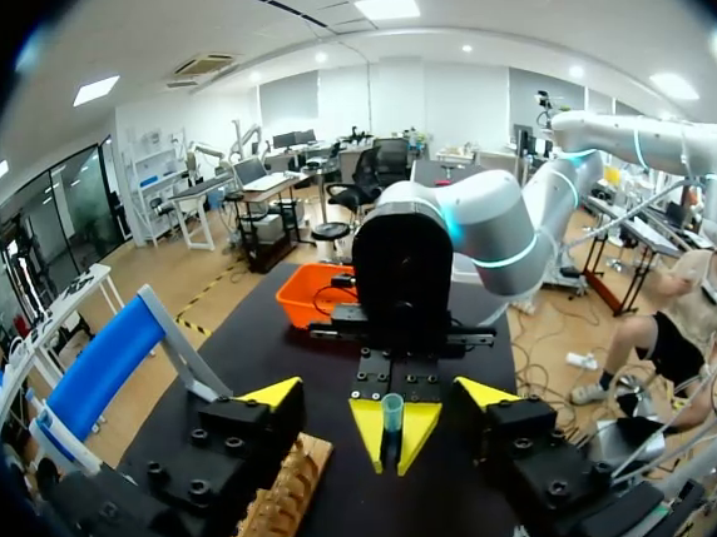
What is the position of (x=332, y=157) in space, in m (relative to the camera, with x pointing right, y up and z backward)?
(-0.265, 1.108, -2.478)

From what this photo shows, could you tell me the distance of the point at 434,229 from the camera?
164mm

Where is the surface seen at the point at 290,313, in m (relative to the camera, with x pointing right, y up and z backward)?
(-0.150, -0.097, -0.564)

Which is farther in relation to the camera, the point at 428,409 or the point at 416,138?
the point at 416,138

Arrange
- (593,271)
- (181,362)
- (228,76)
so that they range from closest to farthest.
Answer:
(181,362) → (593,271) → (228,76)

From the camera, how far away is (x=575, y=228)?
2875mm

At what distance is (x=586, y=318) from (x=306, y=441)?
6.982 ft

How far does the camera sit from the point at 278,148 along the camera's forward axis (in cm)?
535.0

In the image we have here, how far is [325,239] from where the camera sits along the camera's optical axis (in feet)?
6.637

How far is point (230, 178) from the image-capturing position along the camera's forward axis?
295.4cm

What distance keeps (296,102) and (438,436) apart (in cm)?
614.9

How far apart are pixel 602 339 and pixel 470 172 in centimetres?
174.3

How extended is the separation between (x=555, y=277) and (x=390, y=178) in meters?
2.063

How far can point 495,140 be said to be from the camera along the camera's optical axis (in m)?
4.026

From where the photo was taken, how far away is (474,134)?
4095mm

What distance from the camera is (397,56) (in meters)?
3.696

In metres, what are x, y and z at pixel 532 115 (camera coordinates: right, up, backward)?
(3.092, 2.888, -3.517)

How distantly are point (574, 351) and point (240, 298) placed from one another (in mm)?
2509

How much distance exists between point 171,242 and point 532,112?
6.497m

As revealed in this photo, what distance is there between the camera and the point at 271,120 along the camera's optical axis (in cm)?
522.6

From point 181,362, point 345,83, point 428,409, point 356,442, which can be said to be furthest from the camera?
point 345,83

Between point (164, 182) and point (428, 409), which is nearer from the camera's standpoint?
point (428, 409)

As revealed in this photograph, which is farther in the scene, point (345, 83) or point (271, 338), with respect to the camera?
point (345, 83)
